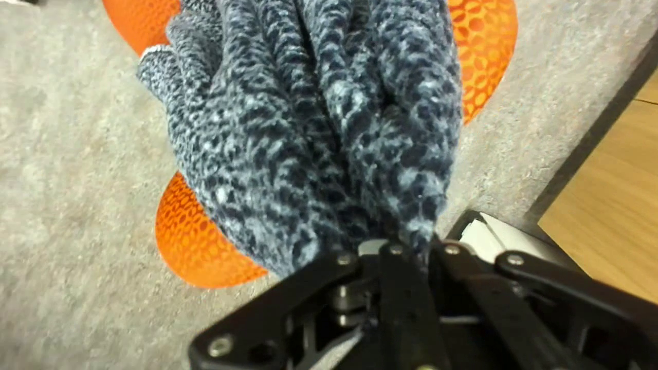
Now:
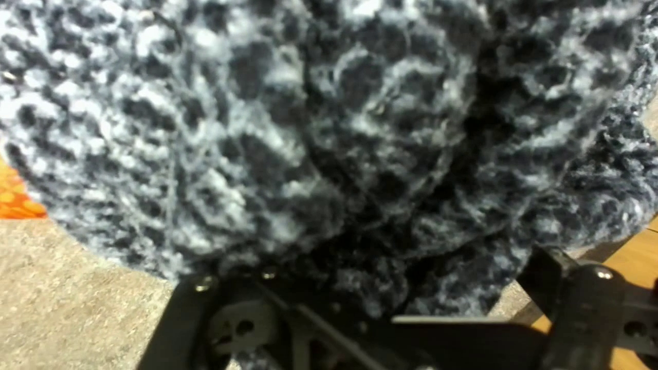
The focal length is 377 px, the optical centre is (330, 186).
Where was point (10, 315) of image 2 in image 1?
[145, 307]
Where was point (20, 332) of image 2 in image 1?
[157, 316]
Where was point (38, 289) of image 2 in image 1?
[157, 284]
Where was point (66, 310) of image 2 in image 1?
[183, 293]
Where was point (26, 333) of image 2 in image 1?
[162, 316]
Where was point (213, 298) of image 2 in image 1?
on the gripper
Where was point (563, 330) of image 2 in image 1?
on the gripper
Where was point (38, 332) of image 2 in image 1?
[170, 313]
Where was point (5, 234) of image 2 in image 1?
[116, 252]
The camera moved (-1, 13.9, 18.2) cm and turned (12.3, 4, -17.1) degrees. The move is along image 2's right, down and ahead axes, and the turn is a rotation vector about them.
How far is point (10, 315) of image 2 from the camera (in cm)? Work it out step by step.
Same point in image 1: (145, 307)
Lens distortion: small
With the camera's turn undone = (145, 307) rotated by (-12.3, -4, 17.1) degrees = (50, 336)
Shift in x = 50 - 10 = 40 px
Pixels from centre = 50 - 330 = -280 px
Depth = (focal length · move right - pixels from centre · move ahead) / shift = (377 · (-1) - (-280) · 18.2) / 40 = (-377 - (-5096)) / 40 = 4719 / 40 = 118.0 cm
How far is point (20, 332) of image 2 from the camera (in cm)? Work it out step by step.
Same point in image 1: (157, 316)
Lens distortion: small
With the camera's turn undone = (157, 316) rotated by (-12.3, -4, 17.1) degrees = (58, 350)
Shift in x = 58 - 20 = 38 px
Pixels from centre = 58 - 330 = -272 px
Depth = (focal length · move right - pixels from centre · move ahead) / shift = (377 · (-1) - (-272) · 18.2) / 38 = (-377 - (-4950.4)) / 38 = 4573.4 / 38 = 120.4 cm
